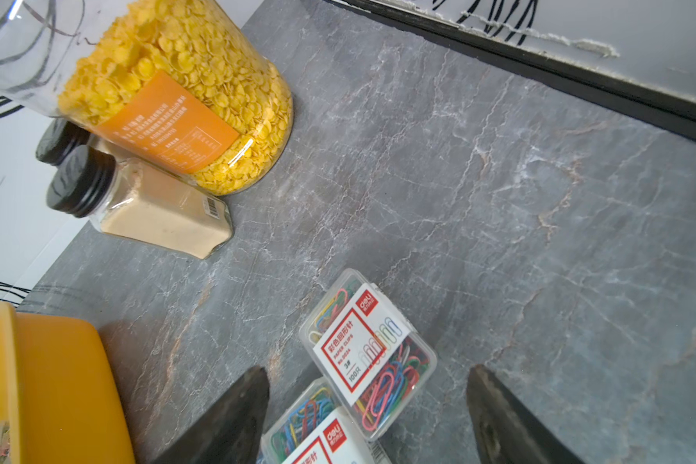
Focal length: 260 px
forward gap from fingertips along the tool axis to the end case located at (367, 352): 0.033 m
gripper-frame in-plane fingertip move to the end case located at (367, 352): left 0.001 m; down 0.027 m
